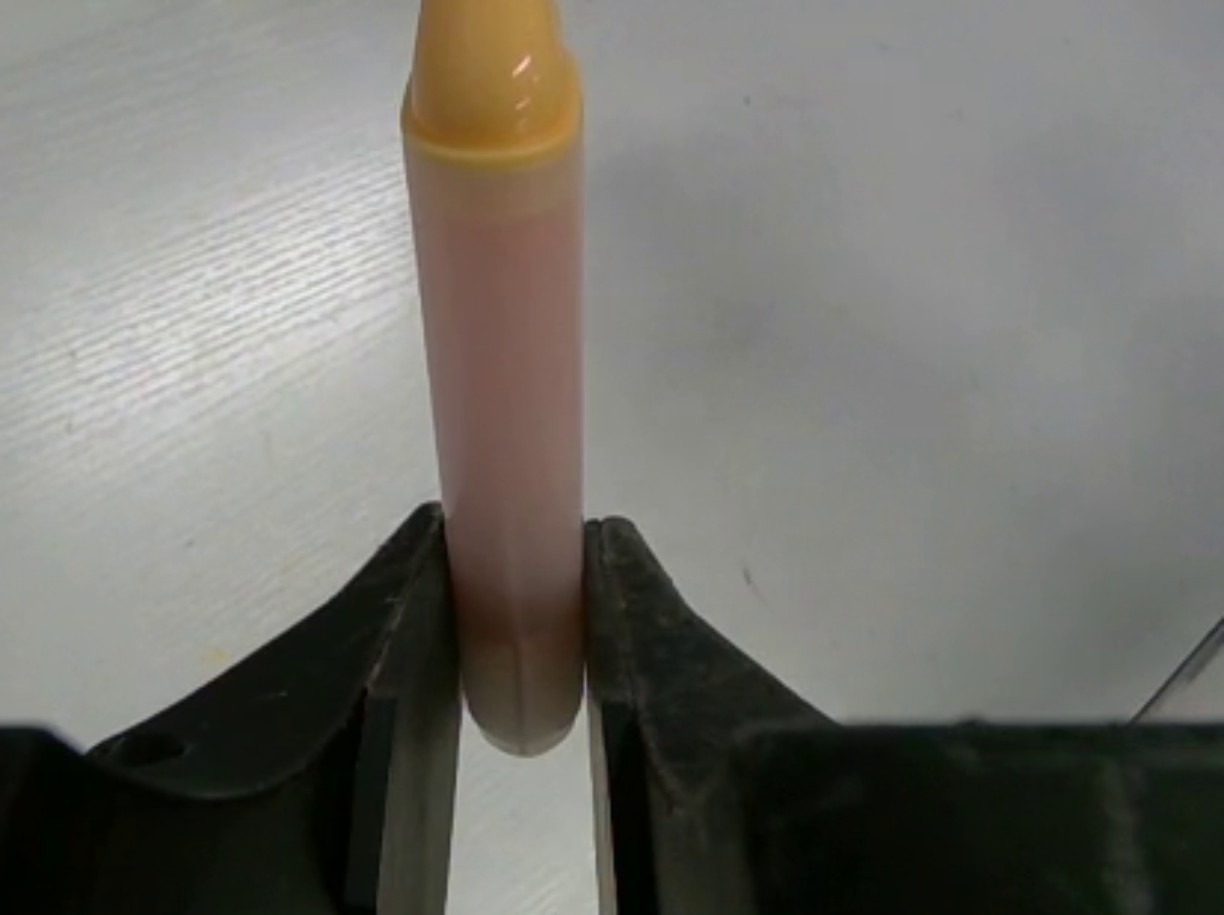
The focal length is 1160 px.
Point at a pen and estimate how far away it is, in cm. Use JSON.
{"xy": [499, 276], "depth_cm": 8.9}
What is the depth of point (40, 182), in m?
0.34
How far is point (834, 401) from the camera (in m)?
0.43
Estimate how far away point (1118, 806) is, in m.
0.03
